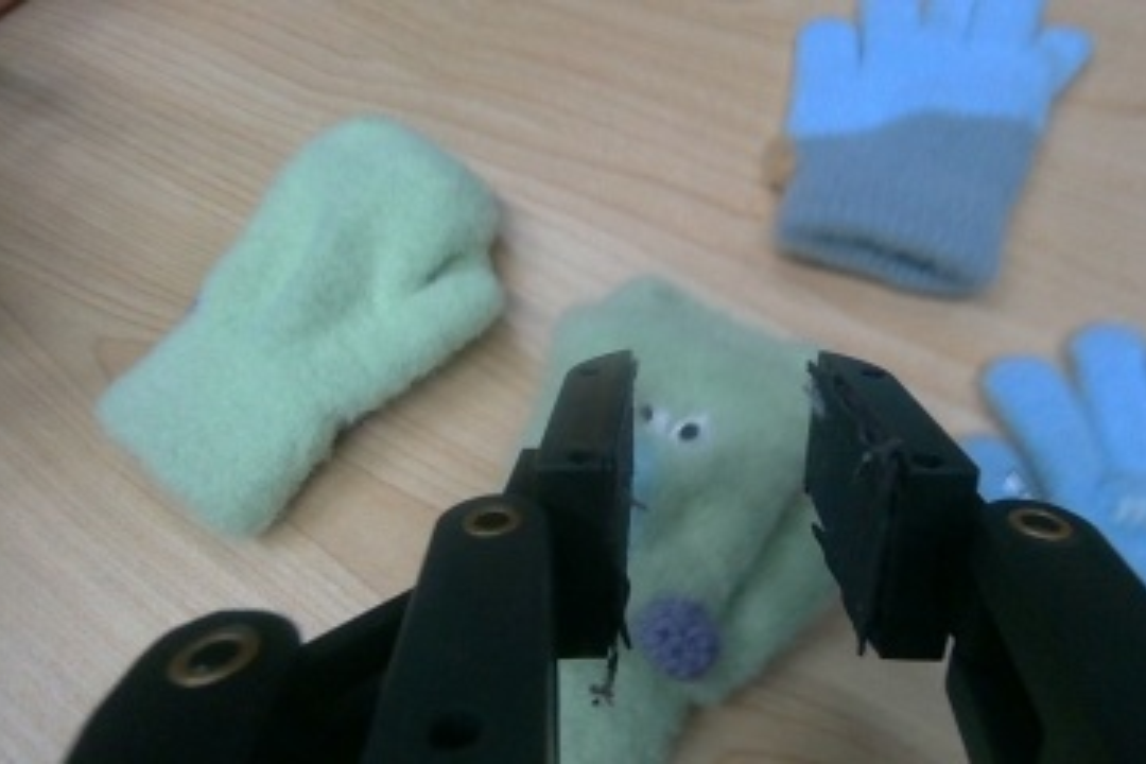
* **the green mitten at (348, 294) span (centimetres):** 10
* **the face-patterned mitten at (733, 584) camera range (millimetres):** 125
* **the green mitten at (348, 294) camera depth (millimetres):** 174
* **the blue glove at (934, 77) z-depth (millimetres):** 210
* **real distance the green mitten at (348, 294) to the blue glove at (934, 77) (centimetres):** 18
